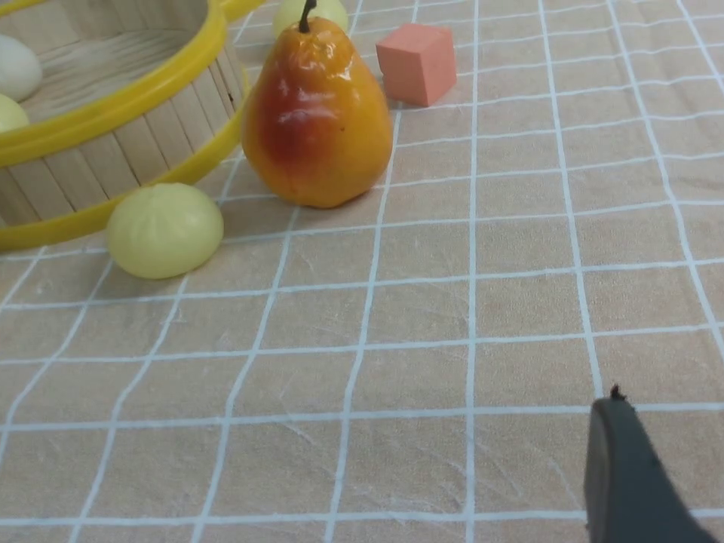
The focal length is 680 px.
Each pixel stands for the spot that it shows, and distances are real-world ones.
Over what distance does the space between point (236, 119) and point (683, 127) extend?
0.272 meters

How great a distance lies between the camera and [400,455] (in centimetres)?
25.5

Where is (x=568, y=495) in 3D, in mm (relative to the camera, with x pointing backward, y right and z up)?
(-229, 71, -77)

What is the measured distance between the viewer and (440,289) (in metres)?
0.317

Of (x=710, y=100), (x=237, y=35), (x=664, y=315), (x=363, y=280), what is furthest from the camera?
(x=237, y=35)

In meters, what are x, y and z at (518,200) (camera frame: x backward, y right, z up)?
(-0.354, 0.082, 0.037)

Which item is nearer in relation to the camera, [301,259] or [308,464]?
[308,464]

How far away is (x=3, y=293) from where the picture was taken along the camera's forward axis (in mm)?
390

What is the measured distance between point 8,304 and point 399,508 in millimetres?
253

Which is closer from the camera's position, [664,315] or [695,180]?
[664,315]

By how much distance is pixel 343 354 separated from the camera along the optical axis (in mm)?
300

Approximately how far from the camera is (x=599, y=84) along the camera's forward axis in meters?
0.421

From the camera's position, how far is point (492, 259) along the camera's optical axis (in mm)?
325

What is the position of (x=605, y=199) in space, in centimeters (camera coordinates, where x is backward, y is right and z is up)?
(-34.0, 12.4, 3.7)

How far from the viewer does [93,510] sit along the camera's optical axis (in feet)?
0.891

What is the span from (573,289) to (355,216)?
129mm

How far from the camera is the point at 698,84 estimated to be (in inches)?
15.75

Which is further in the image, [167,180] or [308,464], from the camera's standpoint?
[167,180]

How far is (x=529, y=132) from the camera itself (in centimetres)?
39.8

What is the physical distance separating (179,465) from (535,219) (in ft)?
0.655

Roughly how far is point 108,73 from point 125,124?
13.3 cm

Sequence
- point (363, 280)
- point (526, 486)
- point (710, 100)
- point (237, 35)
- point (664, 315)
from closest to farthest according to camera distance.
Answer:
point (526, 486) < point (664, 315) < point (363, 280) < point (710, 100) < point (237, 35)

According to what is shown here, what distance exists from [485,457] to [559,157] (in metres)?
0.194
